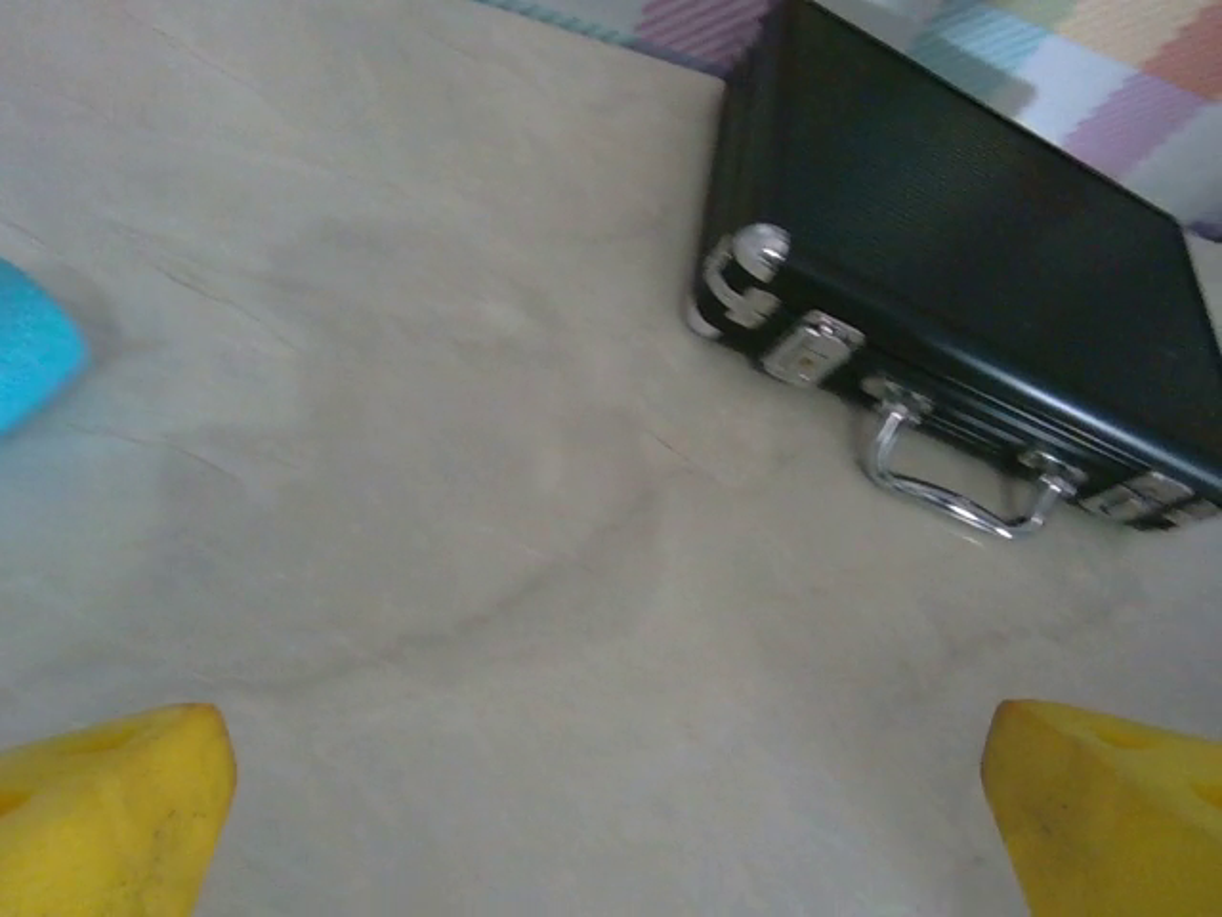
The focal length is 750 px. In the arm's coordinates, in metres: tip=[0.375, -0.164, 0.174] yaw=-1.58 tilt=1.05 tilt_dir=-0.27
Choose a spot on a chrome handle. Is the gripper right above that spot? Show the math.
Chrome handle: pixel (902, 409)
Where the gripper would land: (386, 834)
Gap right in the image ≈ 0.197 m
Gap up in the image ≈ 0.174 m
Image right, in the arm's axes = (cos(yaw), sin(yaw)) = (cos(-1.58), sin(-1.58)) = (-0.009, -1.000)
Image up, in the arm's axes = (-sin(yaw), cos(yaw)) = (1.000, -0.009)
Move = gap right × image right + gap up × image up = 0.197 × (-0.009, -1.000) + 0.174 × (1.000, -0.009) = (0.172, -0.199) m
New position = tip + move = (0.375, -0.164) + (0.172, -0.199) = (0.547, -0.363) m
Length of the move = √(0.172² + (-0.199)²) = 0.263 m
Lined up (within 0.02 m)? 0.263 ≥ 0.02, so no
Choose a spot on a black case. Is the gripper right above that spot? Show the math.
Black case: pixel (913, 258)
Where the gripper would land: (386, 834)
Gap right in the image ≈ 0.180 m
Gap up in the image ≈ 0.224 m
Image right, in the arm's axes = (cos(yaw), sin(yaw)) = (cos(-1.58), sin(-1.58)) = (-0.009, -1.000)
Image up, in the arm's axes = (-sin(yaw), cos(yaw)) = (1.000, -0.009)
Move = gap right × image right + gap up × image up = 0.180 × (-0.009, -1.000) + 0.224 × (1.000, -0.009) = (0.222, -0.182) m
New position = tip + move = (0.375, -0.164) + (0.222, -0.182) = (0.597, -0.346) m
Length of the move = √(0.222² + (-0.182)²) = 0.287 m
Lined up (within 0.02 m)? 0.287 ≥ 0.02, so no
